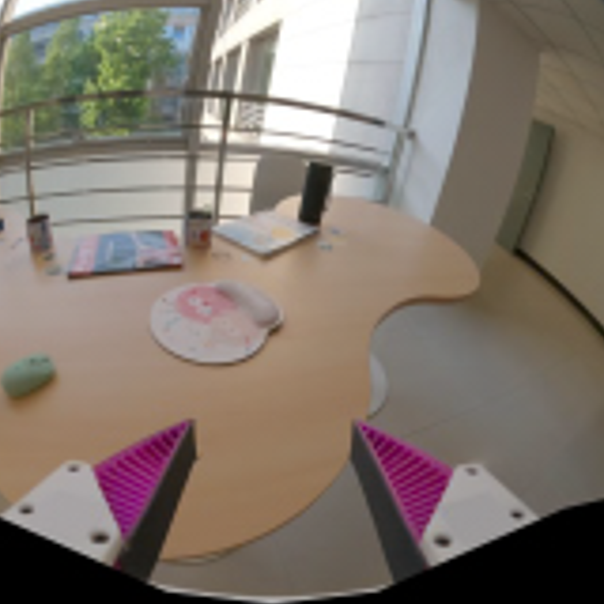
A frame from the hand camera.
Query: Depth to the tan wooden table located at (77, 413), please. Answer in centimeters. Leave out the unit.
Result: 36.4
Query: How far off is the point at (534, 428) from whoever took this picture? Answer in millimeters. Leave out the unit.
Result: 1534
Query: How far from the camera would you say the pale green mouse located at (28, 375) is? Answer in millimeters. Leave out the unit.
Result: 353
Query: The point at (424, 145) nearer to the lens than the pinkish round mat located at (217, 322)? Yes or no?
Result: No
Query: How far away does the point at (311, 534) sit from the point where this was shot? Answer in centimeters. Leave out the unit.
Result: 96.2
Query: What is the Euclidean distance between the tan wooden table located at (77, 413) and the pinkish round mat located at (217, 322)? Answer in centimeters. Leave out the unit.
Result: 29.9
